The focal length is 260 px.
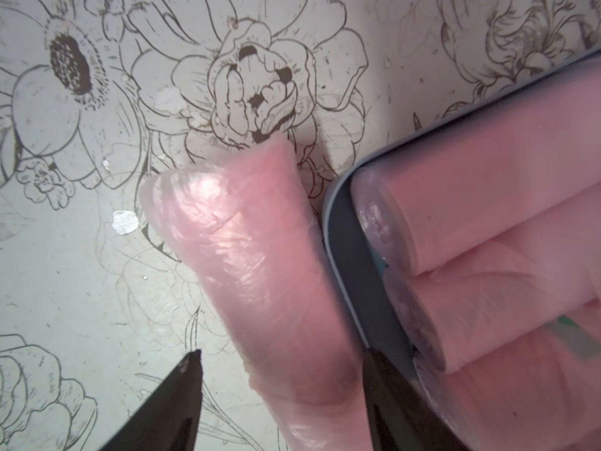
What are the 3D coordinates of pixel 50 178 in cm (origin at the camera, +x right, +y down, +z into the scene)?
(-11.4, -2.0, 11.0)

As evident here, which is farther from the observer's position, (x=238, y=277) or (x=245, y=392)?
(x=245, y=392)

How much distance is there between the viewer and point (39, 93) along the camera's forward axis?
10.3cm

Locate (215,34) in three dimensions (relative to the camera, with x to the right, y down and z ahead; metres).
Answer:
(-0.038, -0.079, 0.110)

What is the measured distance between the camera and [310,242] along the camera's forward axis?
0.09 m

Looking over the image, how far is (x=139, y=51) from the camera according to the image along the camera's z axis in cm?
10.6

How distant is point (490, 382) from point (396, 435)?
0.06 metres

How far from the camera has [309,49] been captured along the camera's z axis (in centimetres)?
11.7

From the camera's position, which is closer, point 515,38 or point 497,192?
point 497,192

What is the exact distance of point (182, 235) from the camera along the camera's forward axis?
7.9 cm

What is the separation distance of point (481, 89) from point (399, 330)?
124 mm

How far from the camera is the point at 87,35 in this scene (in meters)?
0.10

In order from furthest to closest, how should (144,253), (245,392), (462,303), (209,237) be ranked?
(245,392), (144,253), (462,303), (209,237)

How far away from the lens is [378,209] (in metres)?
0.10

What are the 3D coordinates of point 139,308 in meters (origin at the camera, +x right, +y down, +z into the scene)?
(-0.082, 0.039, 0.126)

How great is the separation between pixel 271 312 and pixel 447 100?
0.416ft

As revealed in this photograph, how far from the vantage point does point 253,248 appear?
8.1cm

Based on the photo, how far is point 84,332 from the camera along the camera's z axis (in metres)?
0.12

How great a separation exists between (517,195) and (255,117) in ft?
0.34

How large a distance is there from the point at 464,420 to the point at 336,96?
141 millimetres

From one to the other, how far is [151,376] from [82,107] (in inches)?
5.03

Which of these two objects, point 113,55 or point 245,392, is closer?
point 113,55

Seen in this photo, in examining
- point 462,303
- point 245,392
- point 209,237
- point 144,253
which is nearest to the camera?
point 209,237
